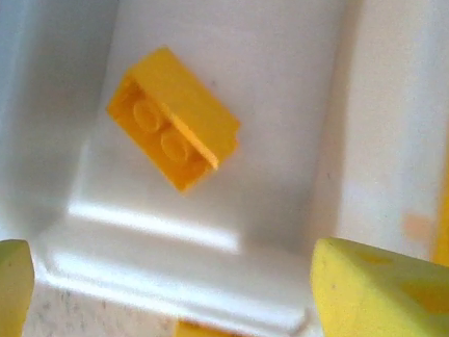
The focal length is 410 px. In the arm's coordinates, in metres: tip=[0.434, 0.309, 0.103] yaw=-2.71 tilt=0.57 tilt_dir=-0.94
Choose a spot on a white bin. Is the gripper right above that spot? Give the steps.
White bin: at (18, 166)
Where the gripper would land: (194, 207)
Gap right in the image ≈ -0.051 m
Gap up in the image ≈ 0.020 m
Image right, in the arm's axes = (cos(yaw), sin(yaw)) = (cos(-2.71), sin(-2.71)) = (-0.908, -0.418)
Image up, in the arm's axes = (-sin(yaw), cos(yaw)) = (0.418, -0.908)
Move = gap right * image right + gap up * image up = -0.051 * (-0.908, -0.418) + 0.020 * (0.418, -0.908) = (0.055, 0.003) m
Target = tip + move = (0.434, 0.309) + (0.055, 0.003) = (0.489, 0.312) m
Length of the move = sqrt(0.055^2 + 0.003^2) = 0.055 m
Lined up (within 0.02 m)? 0.055 >= 0.02, so no
